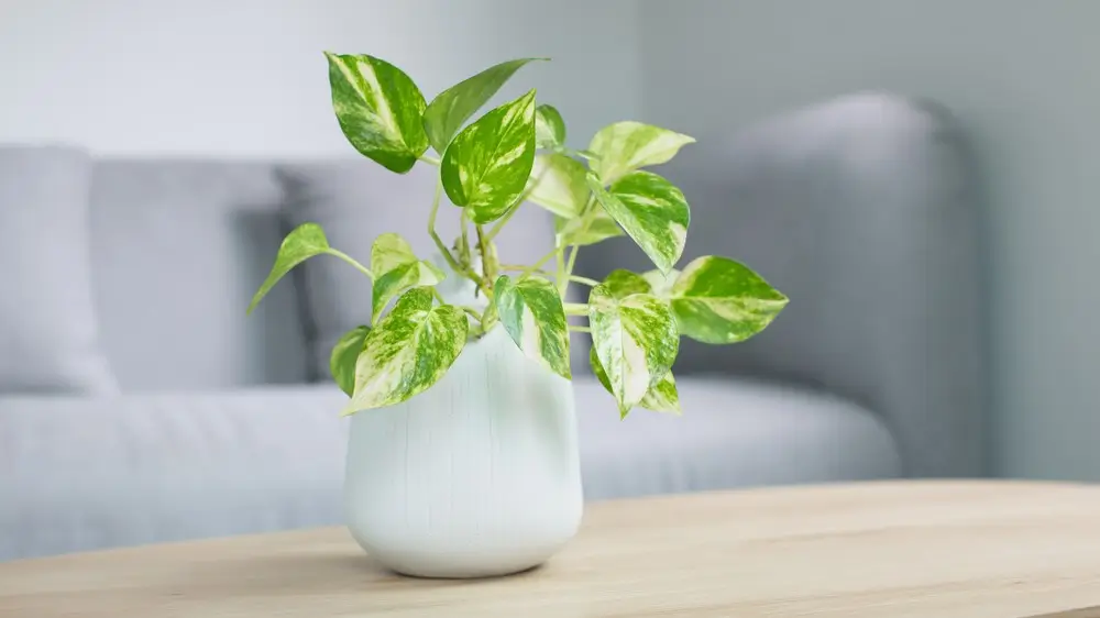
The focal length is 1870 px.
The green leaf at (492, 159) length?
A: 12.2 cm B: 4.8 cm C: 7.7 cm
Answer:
C
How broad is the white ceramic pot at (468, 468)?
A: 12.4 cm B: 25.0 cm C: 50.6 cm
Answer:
A
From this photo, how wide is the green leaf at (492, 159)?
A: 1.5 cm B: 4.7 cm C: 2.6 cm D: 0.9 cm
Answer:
B
